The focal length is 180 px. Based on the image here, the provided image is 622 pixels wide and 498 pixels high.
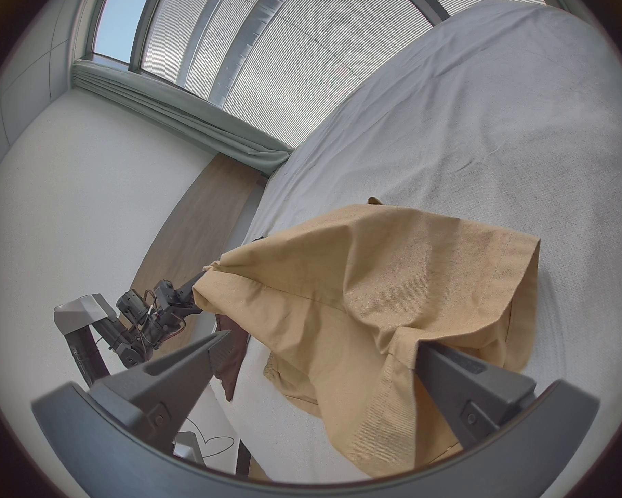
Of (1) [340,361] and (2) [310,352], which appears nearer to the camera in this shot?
(1) [340,361]

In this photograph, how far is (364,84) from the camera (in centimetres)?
65.6

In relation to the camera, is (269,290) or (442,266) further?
(269,290)

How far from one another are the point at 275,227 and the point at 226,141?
94.8cm

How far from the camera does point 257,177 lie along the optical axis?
4.407 ft

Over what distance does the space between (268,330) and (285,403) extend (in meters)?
0.151

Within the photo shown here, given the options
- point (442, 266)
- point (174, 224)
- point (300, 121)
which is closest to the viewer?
point (442, 266)

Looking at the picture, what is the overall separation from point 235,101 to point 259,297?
133.0 cm

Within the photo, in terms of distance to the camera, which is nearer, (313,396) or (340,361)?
(340,361)

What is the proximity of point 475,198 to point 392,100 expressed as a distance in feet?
1.341

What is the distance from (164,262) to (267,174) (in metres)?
0.964

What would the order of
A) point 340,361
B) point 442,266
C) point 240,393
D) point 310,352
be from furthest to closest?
1. point 240,393
2. point 310,352
3. point 340,361
4. point 442,266

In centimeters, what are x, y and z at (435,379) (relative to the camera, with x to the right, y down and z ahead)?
(5.4, 5.7, 5.6)

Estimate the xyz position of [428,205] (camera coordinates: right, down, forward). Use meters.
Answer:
(0.139, -0.051, 0.181)

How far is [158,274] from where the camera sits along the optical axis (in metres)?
0.761

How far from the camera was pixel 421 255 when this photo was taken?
0.114 metres

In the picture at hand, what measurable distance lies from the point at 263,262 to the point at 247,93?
1.275 metres

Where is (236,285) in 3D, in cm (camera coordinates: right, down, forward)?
(-10.4, 5.1, 23.6)

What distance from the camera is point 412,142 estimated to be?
241 mm

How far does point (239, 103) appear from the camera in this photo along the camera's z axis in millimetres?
927

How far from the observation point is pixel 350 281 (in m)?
0.145

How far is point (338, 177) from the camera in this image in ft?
1.320

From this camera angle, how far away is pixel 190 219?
37.56 inches
